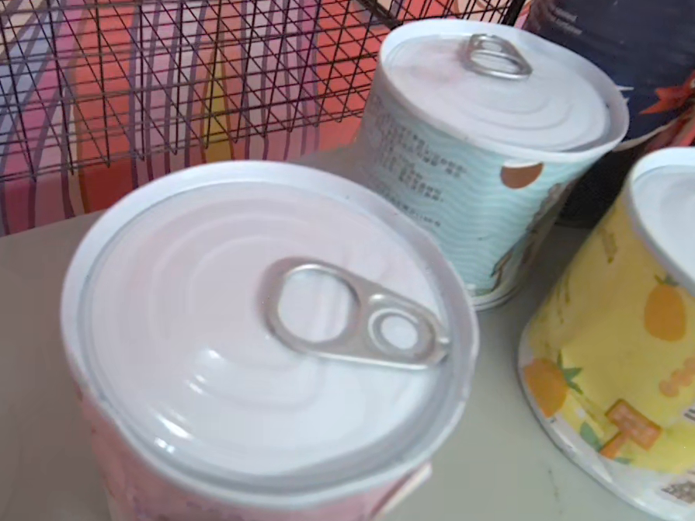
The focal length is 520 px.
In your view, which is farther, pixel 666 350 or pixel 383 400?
pixel 666 350

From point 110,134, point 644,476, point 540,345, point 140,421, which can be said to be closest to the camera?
point 140,421

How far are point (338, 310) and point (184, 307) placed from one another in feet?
0.089

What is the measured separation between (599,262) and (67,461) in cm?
14.6

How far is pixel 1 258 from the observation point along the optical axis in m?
0.159

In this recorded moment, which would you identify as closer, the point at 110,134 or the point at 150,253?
the point at 150,253

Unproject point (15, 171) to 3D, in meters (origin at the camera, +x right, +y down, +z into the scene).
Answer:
(-0.243, -0.061, 0.344)

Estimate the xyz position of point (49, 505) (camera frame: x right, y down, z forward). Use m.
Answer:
(-0.073, 0.056, 0.115)

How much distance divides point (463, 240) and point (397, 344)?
8.4 cm

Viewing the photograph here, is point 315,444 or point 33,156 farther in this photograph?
point 33,156

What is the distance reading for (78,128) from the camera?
356 millimetres

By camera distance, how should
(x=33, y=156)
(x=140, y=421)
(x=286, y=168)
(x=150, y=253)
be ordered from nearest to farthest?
(x=140, y=421) < (x=150, y=253) < (x=286, y=168) < (x=33, y=156)

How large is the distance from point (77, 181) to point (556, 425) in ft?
1.186

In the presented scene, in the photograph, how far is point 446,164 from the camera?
0.515 feet

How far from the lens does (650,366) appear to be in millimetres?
138

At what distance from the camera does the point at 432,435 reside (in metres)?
0.083

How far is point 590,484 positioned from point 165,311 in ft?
0.433

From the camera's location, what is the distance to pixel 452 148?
0.154m

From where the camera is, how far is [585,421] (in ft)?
0.515

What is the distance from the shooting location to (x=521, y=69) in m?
0.184

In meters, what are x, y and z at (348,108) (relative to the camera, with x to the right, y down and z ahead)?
(-0.004, -0.134, 0.506)

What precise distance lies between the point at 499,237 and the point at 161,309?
0.377 ft

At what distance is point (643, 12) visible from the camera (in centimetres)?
18.8
